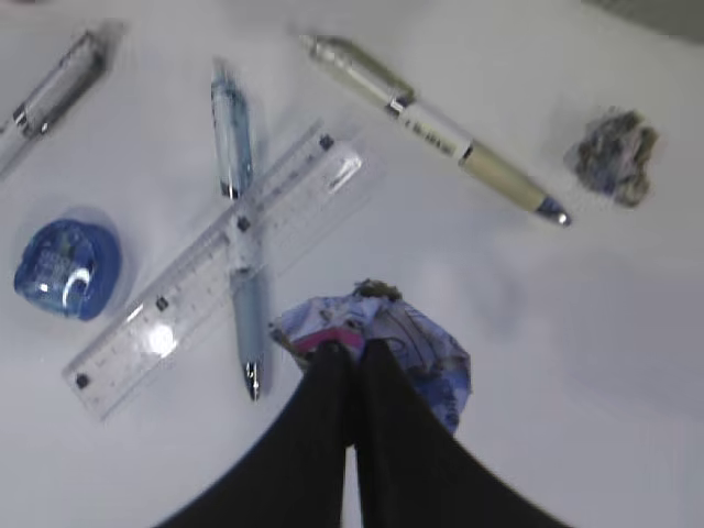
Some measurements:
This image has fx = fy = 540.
Determine whether point (208, 439) is located at a distance greater than 40 cm from the camera.
=> nope
distance camera point (658, 33)
=> ~24.4 cm
Give me the depth of point (265, 175).
=> ~24.6 cm
need distance point (474, 136) to point (208, 439)
=> ~18.0 cm
Where along the depth axis is point (25, 386), counting from the camera?
=> ~24.5 cm
distance camera point (474, 136)
=> ~24.5 cm
